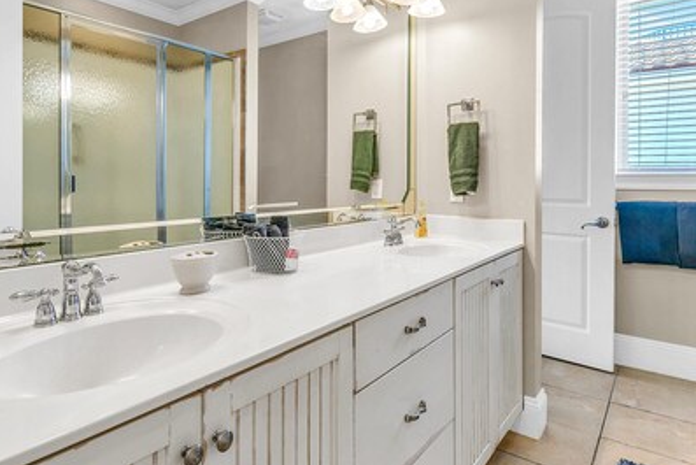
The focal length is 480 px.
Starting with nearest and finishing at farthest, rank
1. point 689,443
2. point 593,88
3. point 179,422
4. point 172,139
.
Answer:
point 179,422 → point 172,139 → point 689,443 → point 593,88

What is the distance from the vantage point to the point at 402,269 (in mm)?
1484

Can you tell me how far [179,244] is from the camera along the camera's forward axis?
4.17ft

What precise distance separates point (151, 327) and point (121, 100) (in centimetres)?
55

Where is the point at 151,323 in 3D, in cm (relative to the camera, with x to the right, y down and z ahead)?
(-41, 19, 96)

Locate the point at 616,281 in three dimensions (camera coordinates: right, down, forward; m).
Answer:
(1.58, 0.31, 3.04)

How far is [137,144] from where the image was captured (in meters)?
1.16

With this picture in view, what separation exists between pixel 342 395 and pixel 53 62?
0.91 metres

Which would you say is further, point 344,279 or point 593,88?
point 593,88

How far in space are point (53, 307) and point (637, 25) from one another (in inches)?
129

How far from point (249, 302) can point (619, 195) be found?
2.69 m

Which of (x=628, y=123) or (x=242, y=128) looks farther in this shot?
(x=628, y=123)

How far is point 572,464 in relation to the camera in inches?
75.7

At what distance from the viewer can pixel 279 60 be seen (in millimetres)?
1653

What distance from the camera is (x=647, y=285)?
2967mm

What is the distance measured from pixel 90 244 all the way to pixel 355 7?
59.0 inches

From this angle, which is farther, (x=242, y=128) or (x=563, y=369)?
(x=563, y=369)

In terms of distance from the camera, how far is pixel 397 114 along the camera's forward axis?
2348 millimetres

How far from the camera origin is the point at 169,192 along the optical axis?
1.25m

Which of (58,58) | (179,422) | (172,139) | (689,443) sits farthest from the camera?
(689,443)

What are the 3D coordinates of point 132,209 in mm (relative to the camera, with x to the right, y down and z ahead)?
(-533, -54, 1155)

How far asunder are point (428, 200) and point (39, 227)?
1.77 metres

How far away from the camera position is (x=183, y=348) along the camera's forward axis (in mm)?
934
